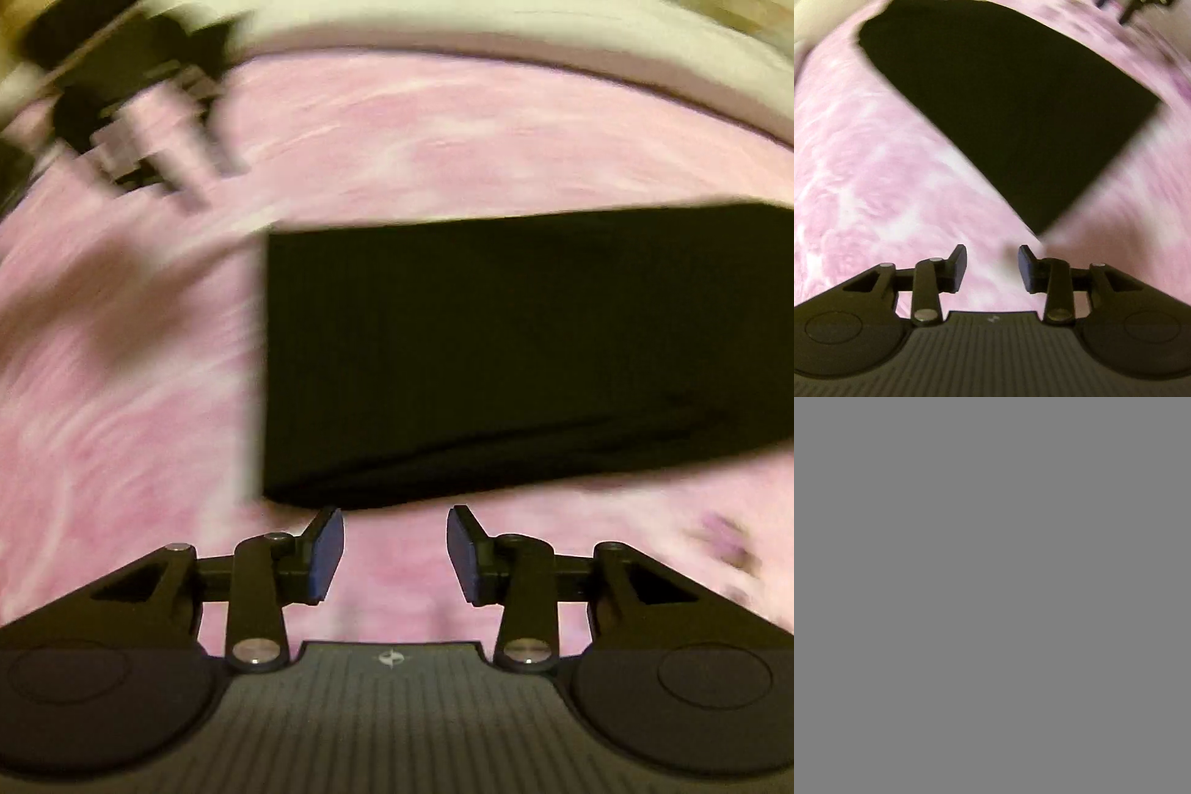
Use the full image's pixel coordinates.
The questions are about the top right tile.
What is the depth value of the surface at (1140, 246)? I'd say 19.5 cm.
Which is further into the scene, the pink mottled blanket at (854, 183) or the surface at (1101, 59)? Probably the pink mottled blanket at (854, 183).
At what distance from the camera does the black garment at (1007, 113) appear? 27.0 cm or so.
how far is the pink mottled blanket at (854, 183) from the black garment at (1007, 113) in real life About 26.6 cm.
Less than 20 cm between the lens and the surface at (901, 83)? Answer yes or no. no
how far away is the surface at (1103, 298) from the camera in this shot Maybe 6.6 cm.
